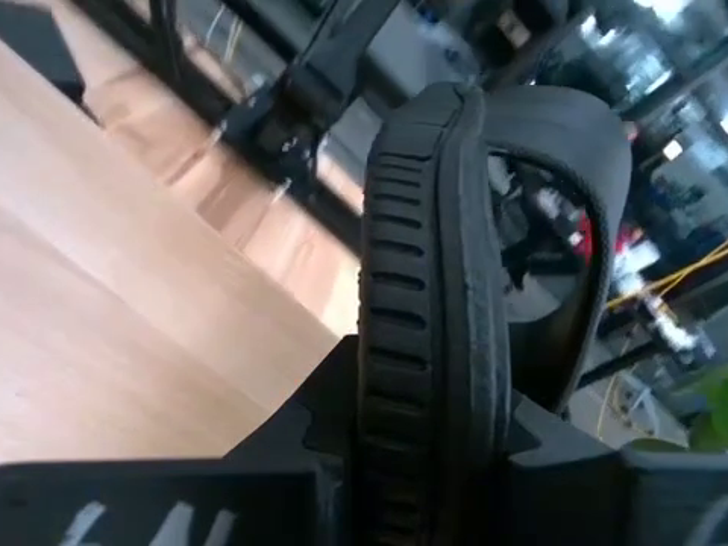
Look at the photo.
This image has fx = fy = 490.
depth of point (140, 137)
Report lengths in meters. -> 0.540 meters
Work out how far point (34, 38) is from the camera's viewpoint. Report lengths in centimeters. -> 41.8 centimeters
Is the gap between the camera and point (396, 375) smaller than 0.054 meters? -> no
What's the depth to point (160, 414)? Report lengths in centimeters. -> 22.0 centimeters
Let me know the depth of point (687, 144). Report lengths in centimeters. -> 357.5 centimeters
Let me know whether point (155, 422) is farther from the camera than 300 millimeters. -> no
